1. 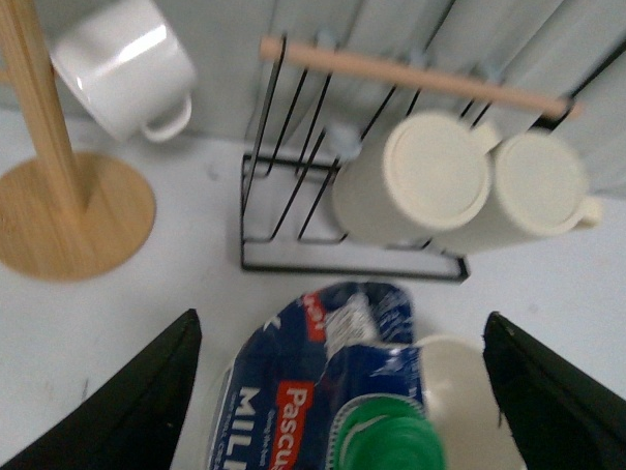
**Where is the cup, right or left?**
left

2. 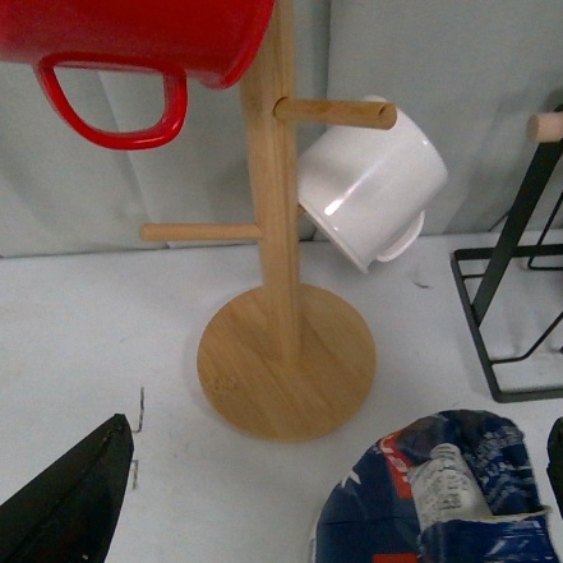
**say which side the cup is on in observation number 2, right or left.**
right

